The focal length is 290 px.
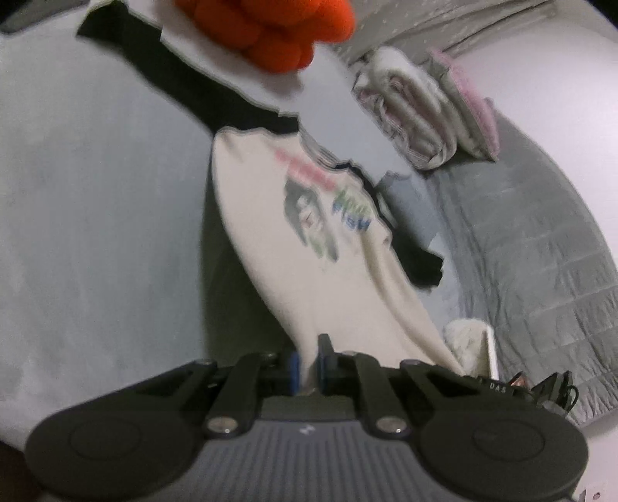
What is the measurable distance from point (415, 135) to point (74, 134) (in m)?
1.177

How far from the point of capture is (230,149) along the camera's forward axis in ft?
0.958

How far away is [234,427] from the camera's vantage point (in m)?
0.060

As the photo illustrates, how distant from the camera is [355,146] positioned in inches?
25.78

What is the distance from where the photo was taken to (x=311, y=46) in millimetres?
509

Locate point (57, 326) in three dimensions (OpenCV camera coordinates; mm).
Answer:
(-144, 31, 122)

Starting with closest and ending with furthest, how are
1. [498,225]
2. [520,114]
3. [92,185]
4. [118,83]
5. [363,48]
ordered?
1. [92,185]
2. [118,83]
3. [498,225]
4. [520,114]
5. [363,48]

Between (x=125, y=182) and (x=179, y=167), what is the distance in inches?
2.36

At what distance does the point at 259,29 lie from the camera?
0.377 m

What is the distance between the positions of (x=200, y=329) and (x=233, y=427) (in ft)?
0.490

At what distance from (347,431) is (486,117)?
1.310 metres

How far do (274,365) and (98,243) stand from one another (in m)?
0.149

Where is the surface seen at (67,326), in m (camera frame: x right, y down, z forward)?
(-0.139, 0.031, 0.127)

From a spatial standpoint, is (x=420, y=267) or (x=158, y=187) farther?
(x=420, y=267)

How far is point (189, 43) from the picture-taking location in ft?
1.041

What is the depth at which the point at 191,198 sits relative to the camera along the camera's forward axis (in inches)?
9.27

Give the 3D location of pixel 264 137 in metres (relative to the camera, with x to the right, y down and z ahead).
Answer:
(-0.052, -0.177, 0.347)

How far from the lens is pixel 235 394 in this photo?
3.00 inches

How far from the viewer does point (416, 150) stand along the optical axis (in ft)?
3.536

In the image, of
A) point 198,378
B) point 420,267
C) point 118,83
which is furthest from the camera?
point 420,267

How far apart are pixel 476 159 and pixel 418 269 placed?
919mm

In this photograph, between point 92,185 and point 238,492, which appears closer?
point 238,492

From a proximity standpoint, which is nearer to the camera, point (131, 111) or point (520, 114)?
point (131, 111)
